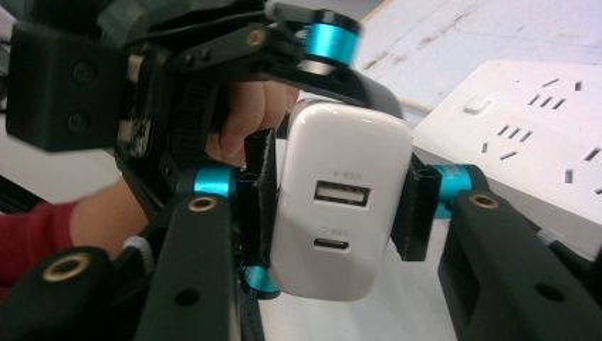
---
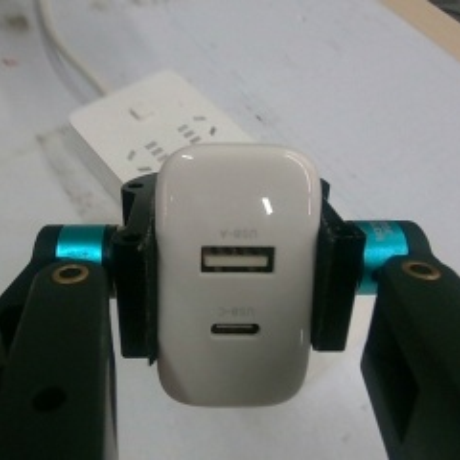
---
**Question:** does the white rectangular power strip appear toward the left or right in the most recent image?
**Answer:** left

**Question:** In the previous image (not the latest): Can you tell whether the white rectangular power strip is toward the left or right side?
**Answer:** right

